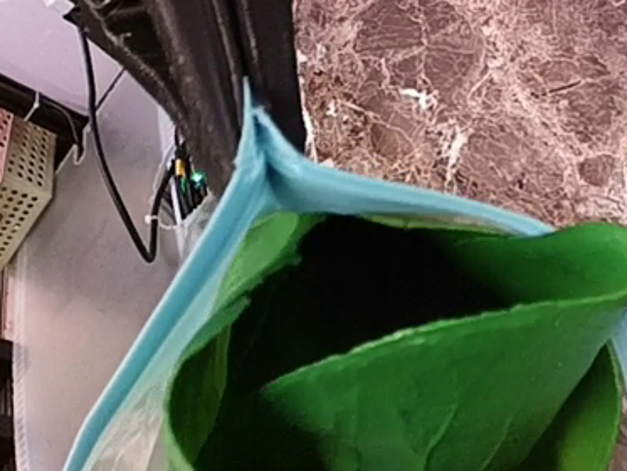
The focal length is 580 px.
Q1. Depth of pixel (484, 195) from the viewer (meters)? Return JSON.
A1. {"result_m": 0.265}

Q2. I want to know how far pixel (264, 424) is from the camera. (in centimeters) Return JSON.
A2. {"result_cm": 8.6}

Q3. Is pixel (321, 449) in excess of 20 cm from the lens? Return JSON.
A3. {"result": false}

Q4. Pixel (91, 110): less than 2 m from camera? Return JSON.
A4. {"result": true}

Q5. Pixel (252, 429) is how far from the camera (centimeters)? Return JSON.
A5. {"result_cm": 8.8}

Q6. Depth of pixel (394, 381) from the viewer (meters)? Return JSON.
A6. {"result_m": 0.074}

